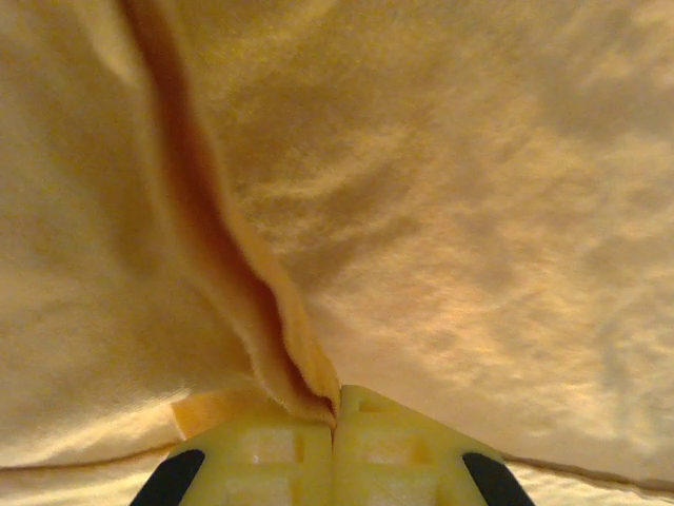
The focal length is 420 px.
(1) How far off is the fabric at (241, 284) from whoever took this picture (cm)?
Solution: 9.7 cm
(2) How far off is point (37, 446) from whoever took this picture (cm)?
Solution: 10.7 cm
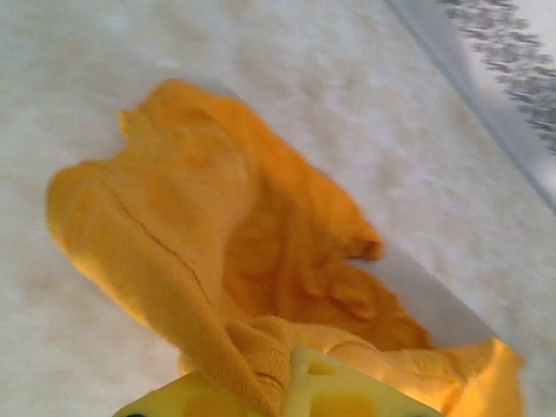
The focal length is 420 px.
(3) How far off is the orange t-shirt at (229, 258) from whoever took this picture (cm)?
Solution: 35.4 cm
(4) How far off is point (31, 81) from whoever took this picture (cm)?
Solution: 30.5 cm
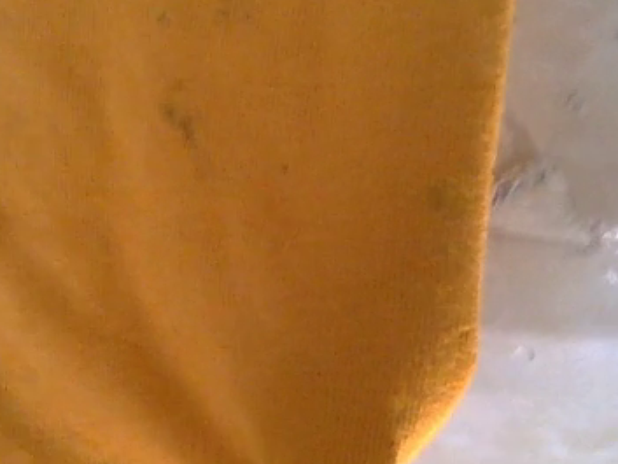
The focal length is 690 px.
(5) How far off is the folded orange-yellow cotton t-shirt at (100, 182) from whoever took this picture (cm)?
Solution: 11.3 cm
(6) How far off is point (86, 174) from whoever took this picture (cm)?
Solution: 11.3 cm
